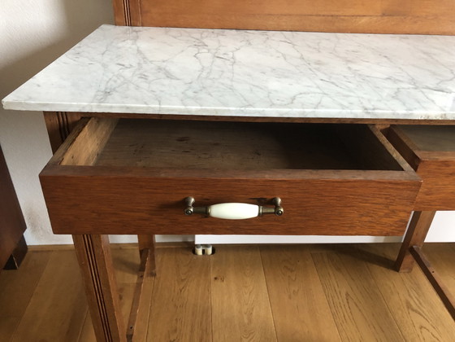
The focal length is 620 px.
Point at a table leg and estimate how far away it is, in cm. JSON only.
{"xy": [413, 239], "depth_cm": 126.3}
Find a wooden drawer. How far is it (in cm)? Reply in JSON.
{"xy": [222, 173], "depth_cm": 74.4}
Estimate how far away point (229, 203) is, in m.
0.747
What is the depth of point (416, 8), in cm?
104.9
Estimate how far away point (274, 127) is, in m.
0.990
